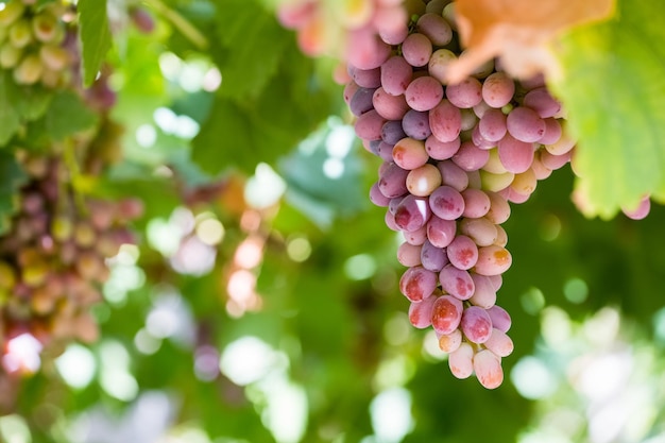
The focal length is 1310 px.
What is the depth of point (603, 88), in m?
0.653
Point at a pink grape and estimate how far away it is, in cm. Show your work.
Location: (488, 369)
Endpoints: (480, 351), (495, 387)
Span in pixels = √((495 - 480)² + (387 - 351)²) = 39 px
Physical span ≈ 2.0 cm
Depth = focal length × physical span / span in pixels = 1310 × 2.0 / 39 = 67.2 cm
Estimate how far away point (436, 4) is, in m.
0.715
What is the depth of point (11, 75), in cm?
91.9
